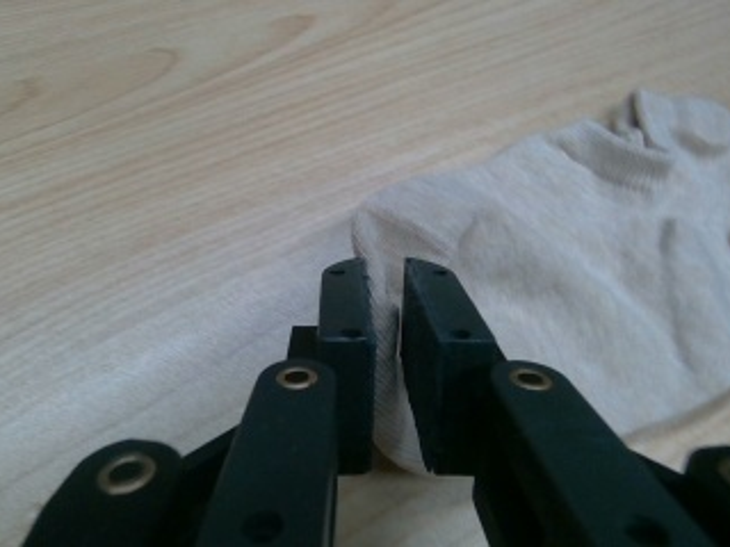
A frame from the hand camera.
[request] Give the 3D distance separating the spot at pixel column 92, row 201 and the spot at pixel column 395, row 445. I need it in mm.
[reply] 97 millimetres
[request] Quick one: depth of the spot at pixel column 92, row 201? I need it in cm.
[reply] 12 centimetres
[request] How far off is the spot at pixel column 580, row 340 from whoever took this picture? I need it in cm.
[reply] 11 centimetres
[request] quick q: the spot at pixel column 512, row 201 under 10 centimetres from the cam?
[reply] no
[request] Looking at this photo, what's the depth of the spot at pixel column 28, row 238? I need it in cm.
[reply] 12 centimetres
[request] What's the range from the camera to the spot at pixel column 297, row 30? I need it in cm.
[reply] 17 centimetres
